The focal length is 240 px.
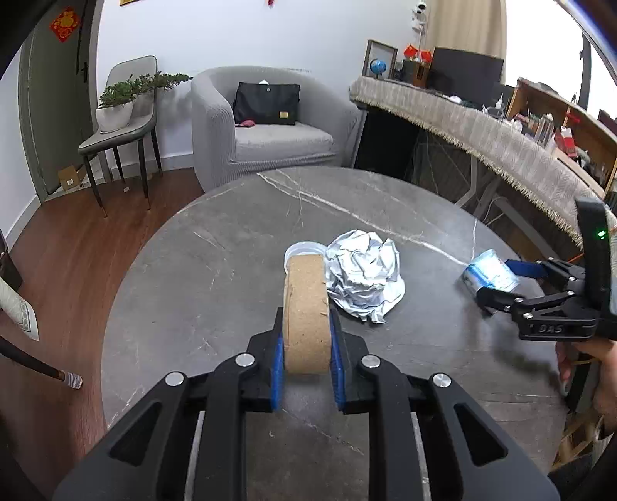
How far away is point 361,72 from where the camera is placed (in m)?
1.23

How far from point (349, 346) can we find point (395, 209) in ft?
0.77

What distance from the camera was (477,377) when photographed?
0.13m

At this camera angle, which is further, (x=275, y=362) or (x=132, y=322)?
(x=132, y=322)

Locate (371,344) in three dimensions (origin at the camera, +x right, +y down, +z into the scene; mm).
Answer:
(43, 60, 146)

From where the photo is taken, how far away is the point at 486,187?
0.88 meters

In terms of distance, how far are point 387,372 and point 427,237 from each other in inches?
8.61

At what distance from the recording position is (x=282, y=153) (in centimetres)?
90.0

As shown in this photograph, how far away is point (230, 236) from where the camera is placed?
201 mm

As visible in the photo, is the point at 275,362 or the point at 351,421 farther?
the point at 351,421

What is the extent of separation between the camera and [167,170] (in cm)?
133.3

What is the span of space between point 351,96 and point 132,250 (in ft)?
5.24

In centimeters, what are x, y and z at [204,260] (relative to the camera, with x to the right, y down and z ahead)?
(-8.2, 0.4, 17.7)

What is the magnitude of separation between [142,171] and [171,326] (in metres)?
1.14

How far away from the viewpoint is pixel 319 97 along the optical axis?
0.99 meters

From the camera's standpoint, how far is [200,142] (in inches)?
32.46

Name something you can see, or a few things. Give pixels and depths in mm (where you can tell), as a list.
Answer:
- chair [120, 135]: 725 mm
- light-blue tissue pack [490, 274]: 186 mm
- clear plastic lid [305, 247]
- grey armchair [270, 139]: 861 mm
- round grey marble table [185, 278]: 162 mm
- fringed cloth [482, 131]: 609 mm

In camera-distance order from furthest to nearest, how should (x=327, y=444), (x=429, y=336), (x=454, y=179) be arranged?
(x=454, y=179) > (x=429, y=336) > (x=327, y=444)
